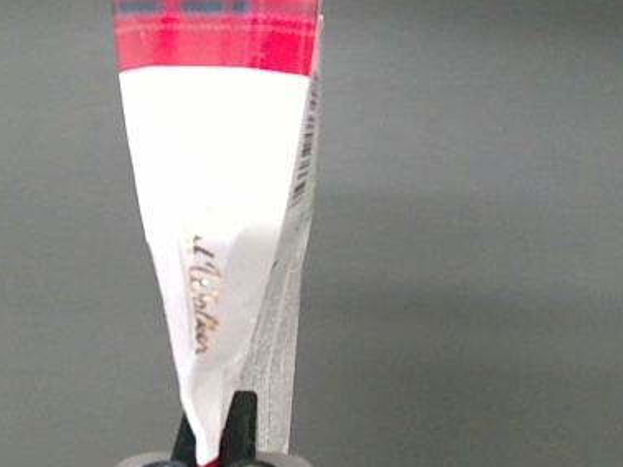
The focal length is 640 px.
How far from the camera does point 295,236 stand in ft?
0.470

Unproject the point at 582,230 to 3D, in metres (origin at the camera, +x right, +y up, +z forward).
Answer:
(0.247, 0.004, 0.604)

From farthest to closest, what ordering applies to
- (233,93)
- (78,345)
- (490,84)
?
1. (78,345)
2. (490,84)
3. (233,93)

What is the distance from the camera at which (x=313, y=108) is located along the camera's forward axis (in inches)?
5.57

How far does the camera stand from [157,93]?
0.125 meters

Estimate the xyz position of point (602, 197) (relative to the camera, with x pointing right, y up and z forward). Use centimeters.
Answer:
(26.3, 3.4, 59.9)

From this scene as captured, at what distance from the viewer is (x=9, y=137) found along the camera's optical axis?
2.000ft

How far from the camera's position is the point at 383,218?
608 millimetres

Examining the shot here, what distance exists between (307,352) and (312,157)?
1.668 ft

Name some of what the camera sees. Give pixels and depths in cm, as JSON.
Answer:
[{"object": "grey table", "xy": [556, 225], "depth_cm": 60.4}, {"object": "red cookie box", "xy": [218, 208], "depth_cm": 12.7}]

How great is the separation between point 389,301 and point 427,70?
0.218m

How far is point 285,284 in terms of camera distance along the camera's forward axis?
5.87 inches

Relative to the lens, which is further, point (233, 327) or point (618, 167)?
point (618, 167)

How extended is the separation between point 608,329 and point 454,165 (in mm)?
209

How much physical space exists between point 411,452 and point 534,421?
0.395 feet

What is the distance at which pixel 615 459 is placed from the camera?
630mm

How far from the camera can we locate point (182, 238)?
0.126m
